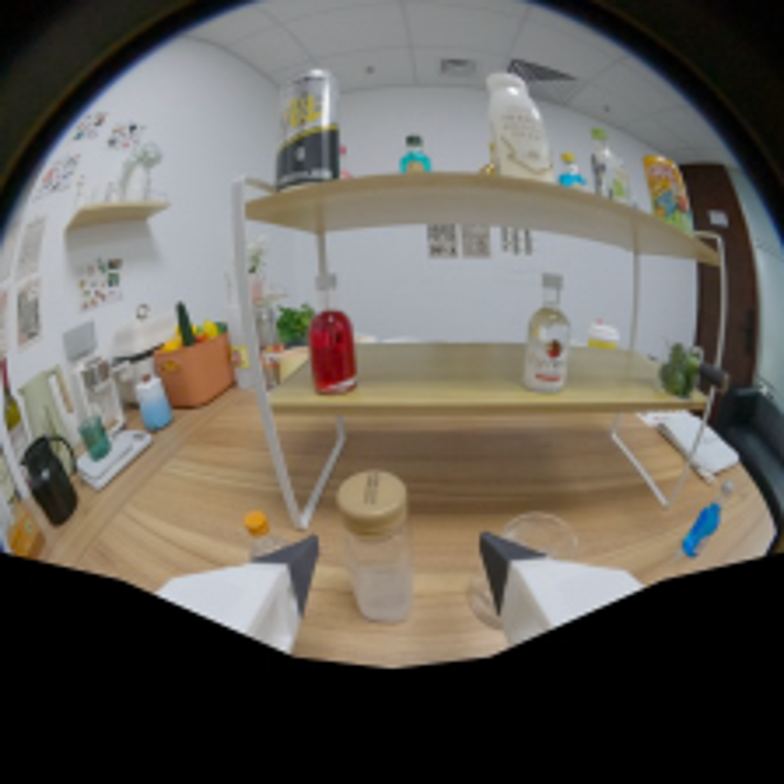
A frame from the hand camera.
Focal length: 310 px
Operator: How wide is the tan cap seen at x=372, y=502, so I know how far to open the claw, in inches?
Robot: Best guess: 1.4 inches.
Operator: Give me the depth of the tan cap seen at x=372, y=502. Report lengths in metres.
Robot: Roughly 0.157 metres.
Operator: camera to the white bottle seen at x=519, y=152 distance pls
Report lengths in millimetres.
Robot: That's 167 millimetres.
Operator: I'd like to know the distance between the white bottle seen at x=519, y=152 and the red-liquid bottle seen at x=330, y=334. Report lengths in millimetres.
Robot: Close to 221 millimetres.
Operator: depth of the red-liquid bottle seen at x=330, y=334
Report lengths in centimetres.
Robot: Looks like 23.7 centimetres.
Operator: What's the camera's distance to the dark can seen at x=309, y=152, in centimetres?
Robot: Approximately 17.1 centimetres.
